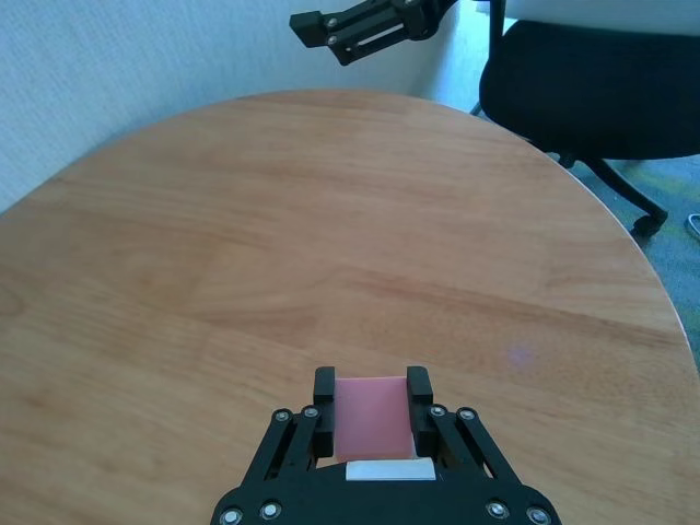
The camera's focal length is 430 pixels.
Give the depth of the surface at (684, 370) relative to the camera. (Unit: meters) ~0.259 meters
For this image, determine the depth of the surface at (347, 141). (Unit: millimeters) ~426 millimeters
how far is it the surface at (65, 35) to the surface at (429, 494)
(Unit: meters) ~0.511 meters
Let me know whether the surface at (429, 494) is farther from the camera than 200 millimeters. No
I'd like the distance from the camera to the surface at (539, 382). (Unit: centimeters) ~26.6 centimeters
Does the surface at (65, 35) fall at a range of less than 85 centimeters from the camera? Yes
